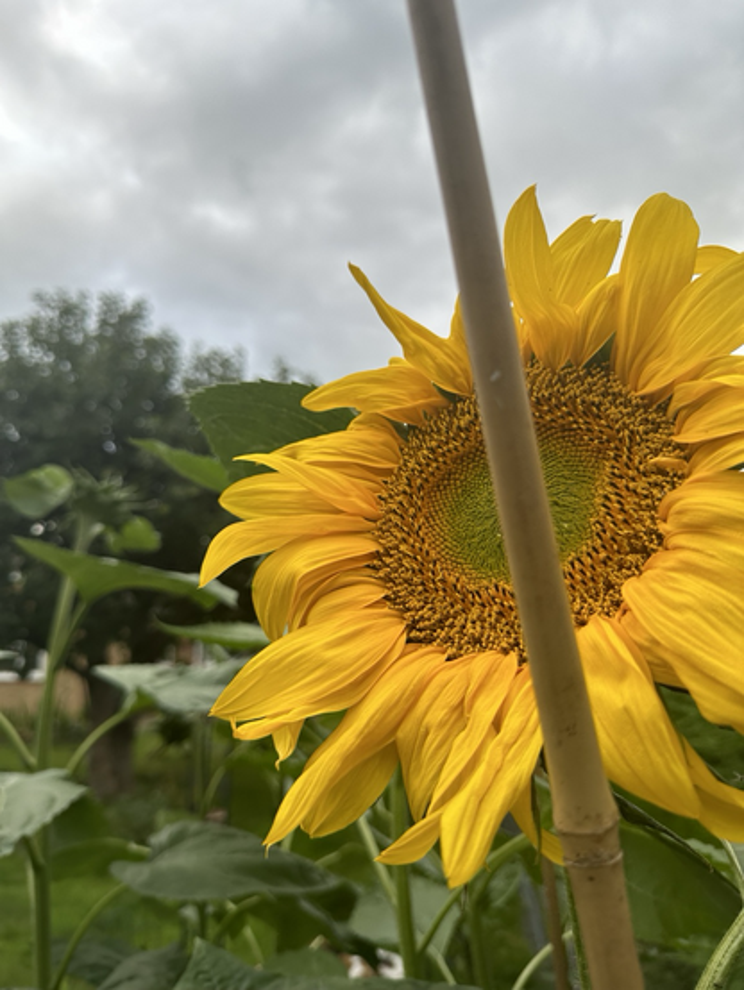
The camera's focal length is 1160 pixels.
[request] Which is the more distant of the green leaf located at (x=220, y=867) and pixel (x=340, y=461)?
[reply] The green leaf located at (x=220, y=867).
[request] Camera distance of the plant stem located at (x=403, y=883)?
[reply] 60.8 cm.
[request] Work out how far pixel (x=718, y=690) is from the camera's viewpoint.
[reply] 43.2 cm.
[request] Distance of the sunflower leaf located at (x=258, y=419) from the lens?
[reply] 61.0 cm.
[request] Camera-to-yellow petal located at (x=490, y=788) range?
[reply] 44.2 cm.
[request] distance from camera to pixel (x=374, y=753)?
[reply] 49.3 cm.
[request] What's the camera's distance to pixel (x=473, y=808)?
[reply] 43.8 cm.
